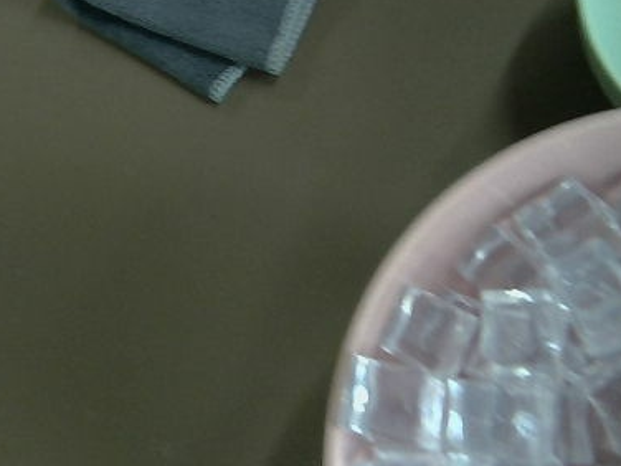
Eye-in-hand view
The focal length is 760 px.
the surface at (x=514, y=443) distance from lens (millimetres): 231
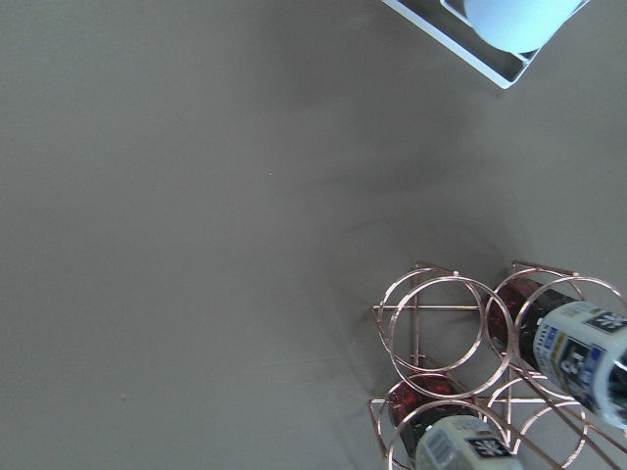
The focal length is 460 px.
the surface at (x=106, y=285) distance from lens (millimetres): 399
